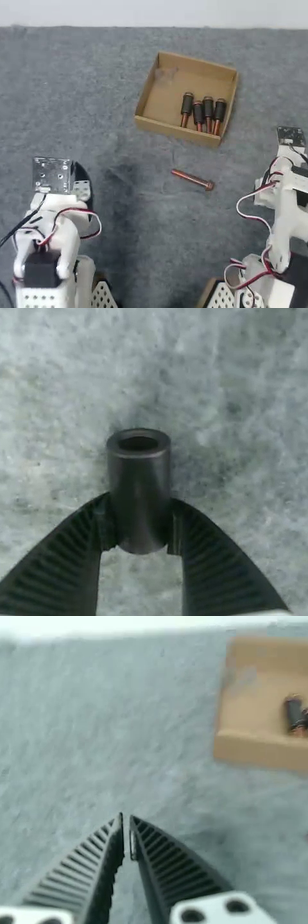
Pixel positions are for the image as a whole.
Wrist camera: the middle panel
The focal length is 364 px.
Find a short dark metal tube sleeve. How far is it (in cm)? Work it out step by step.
Pixel: (139, 485)
Opposite edges: (138, 428), (140, 553)
Size in the image = sqrt((140 - 138)**2 + (553 - 428)**2) = 125 px
Actual size ~ 3.9 cm
Depth = focal length * actual size / size in the image = 364 * 3.9 / 125 = 11.4 cm
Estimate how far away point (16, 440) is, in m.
0.119
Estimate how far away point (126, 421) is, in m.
0.117
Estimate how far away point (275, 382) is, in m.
0.114
